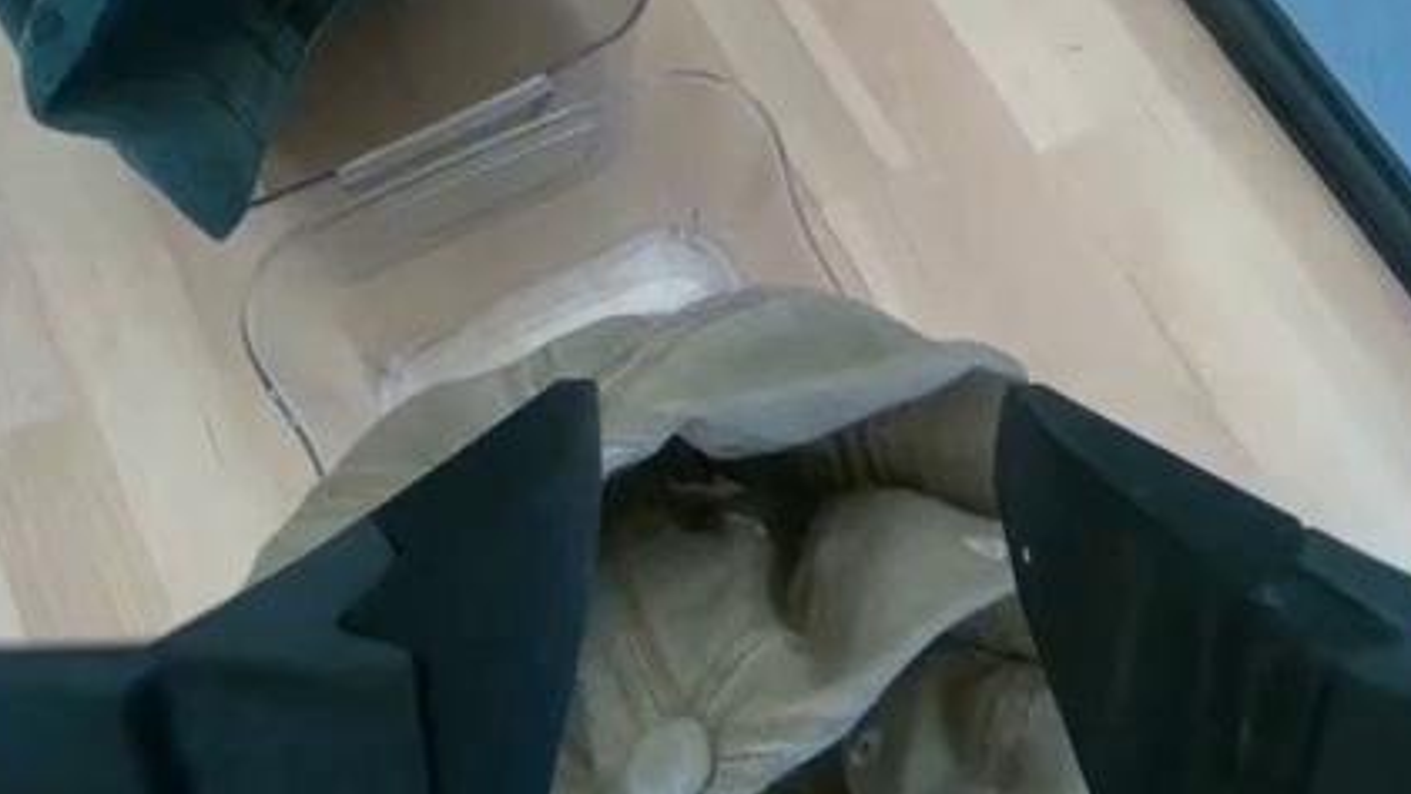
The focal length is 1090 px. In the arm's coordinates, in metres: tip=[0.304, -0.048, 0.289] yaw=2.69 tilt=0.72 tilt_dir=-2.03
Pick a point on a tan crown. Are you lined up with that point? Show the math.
Tan crown: pixel (775, 524)
Where the gripper would land if lowered vertically: (757, 574)
Error right in the image ≈ 0.006 m
Error up in the image ≈ 0.012 m
Image right, in the arm's axes = (cos(yaw), sin(yaw)) = (cos(2.69), sin(2.69)) = (-0.900, 0.436)
Image up, in the arm's axes = (-sin(yaw), cos(yaw)) = (-0.436, -0.900)
Move = error right × image right + error up × image up = 0.006 × (-0.900, 0.436) + 0.012 × (-0.436, -0.900) = (-0.011, -0.008) m
Target = tip + move = (0.304, -0.048) + (-0.011, -0.008) = (0.293, -0.056) m
Distance to move = √((-0.011)² + (-0.008)²) = 0.014 m
Lined up (within 0.02 m)? 0.014 < 0.02, so yes
